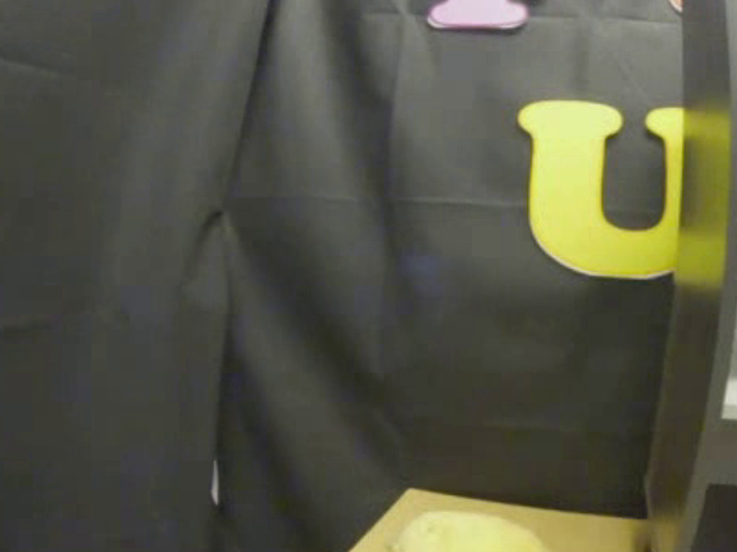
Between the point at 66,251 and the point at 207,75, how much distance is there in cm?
42.3

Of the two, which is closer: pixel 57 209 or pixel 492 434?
pixel 57 209

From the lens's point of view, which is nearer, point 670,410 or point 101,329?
point 670,410

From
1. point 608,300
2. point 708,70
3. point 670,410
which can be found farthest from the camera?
point 608,300

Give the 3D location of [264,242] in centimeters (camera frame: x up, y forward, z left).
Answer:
(6.7, 100.0, 18.2)

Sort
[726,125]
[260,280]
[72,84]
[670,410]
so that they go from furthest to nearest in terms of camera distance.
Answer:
[260,280], [72,84], [670,410], [726,125]

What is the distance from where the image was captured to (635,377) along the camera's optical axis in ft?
2.677

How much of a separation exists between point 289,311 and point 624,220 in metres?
0.578

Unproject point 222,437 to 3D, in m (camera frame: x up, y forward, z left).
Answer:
(-0.333, 1.026, 0.280)

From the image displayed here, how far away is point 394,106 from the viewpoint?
3.226ft

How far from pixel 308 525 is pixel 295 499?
0.205ft

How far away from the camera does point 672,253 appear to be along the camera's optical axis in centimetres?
79.1

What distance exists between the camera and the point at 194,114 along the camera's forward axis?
0.928 m

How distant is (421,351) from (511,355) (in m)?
0.149

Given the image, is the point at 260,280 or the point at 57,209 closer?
the point at 57,209

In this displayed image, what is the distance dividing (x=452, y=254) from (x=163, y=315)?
1.573 feet

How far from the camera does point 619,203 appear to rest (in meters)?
0.841

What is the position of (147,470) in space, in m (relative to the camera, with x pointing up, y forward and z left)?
(-0.349, 0.862, 0.374)

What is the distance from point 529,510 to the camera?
0.866 m

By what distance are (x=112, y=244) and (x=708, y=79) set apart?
2.662 feet

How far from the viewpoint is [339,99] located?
3.254 feet

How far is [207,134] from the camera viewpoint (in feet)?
3.153

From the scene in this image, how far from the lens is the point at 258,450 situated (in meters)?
1.026
